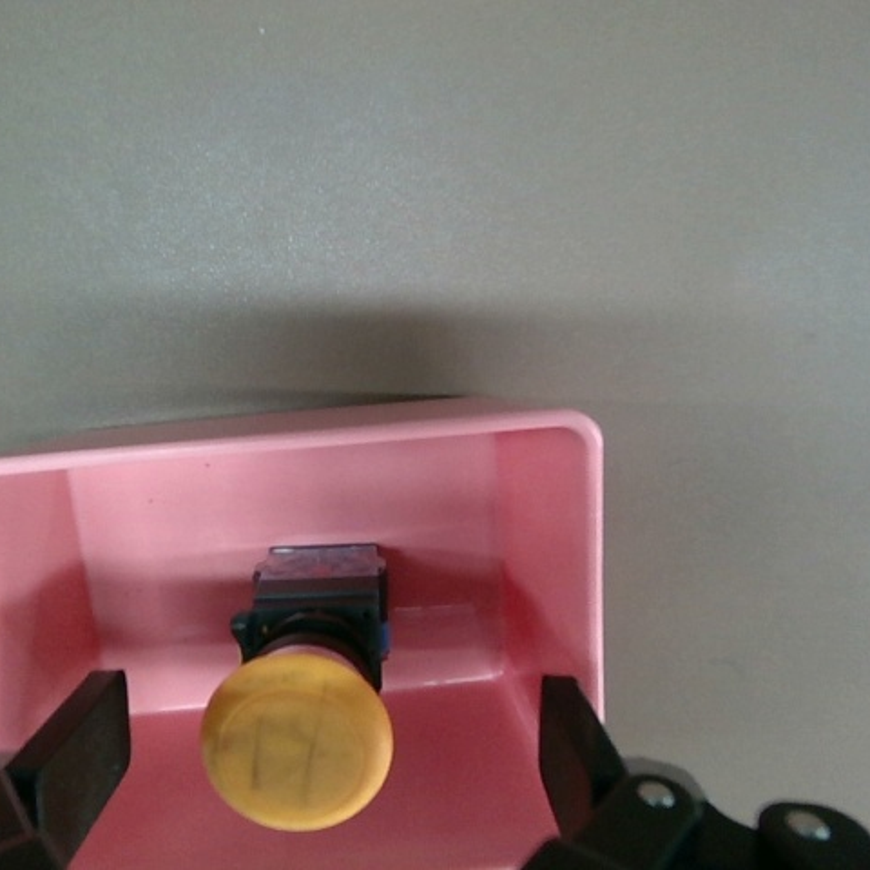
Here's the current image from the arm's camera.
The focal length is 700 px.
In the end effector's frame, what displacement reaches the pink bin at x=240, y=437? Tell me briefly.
Approximately 2.0 cm left, 6.1 cm up and 1.1 cm back.
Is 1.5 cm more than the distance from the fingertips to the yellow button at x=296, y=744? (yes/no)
no
